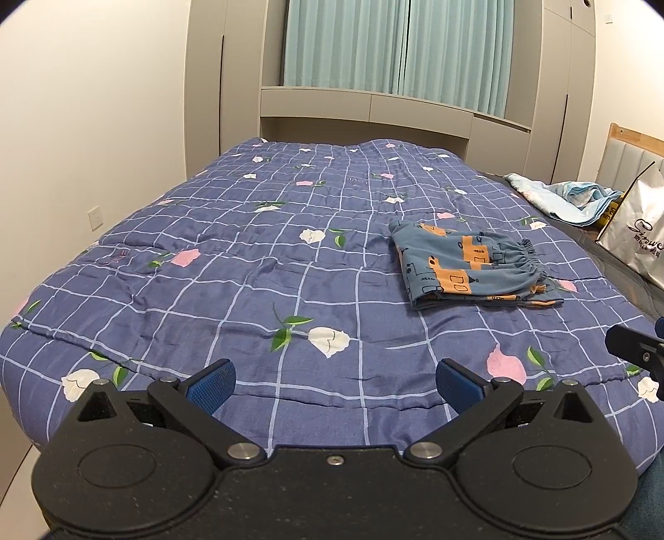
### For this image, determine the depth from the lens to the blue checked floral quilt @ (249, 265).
390 mm.

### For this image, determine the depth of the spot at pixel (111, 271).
349 mm.

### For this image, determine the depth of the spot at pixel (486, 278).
335 mm.

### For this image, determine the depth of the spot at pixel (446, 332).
281 mm.

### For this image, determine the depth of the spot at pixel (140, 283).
336 mm.

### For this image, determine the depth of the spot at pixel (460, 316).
301 mm.

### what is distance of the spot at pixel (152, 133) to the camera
1408 mm.

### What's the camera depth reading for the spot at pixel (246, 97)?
1640 mm.

